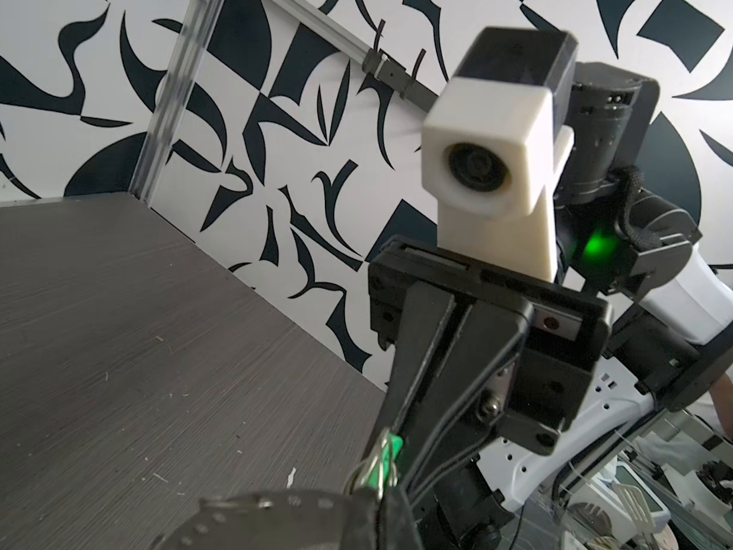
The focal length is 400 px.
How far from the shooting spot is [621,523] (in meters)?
0.732

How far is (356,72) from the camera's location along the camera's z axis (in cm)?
70.2

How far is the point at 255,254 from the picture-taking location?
0.841 meters

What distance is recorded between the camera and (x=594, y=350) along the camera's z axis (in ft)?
0.492

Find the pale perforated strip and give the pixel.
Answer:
(223, 514)

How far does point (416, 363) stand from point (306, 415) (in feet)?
1.631

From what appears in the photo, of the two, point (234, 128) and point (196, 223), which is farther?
point (196, 223)

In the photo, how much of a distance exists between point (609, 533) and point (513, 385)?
0.805 m

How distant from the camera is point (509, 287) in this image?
0.165 meters

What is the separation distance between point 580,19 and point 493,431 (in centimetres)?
65.1

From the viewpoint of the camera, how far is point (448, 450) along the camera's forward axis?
15.5 centimetres

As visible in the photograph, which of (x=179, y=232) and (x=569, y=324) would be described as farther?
(x=179, y=232)

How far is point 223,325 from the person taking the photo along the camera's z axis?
653mm

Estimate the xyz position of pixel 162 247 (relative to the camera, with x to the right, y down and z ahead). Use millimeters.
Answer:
(-368, -46, 731)

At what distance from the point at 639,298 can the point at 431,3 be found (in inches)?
23.08

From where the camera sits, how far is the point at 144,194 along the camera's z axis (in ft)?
2.795

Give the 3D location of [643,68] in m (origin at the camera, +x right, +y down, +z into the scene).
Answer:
(0.412, -0.285, 0.586)

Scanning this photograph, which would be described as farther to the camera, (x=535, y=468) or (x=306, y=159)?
(x=306, y=159)
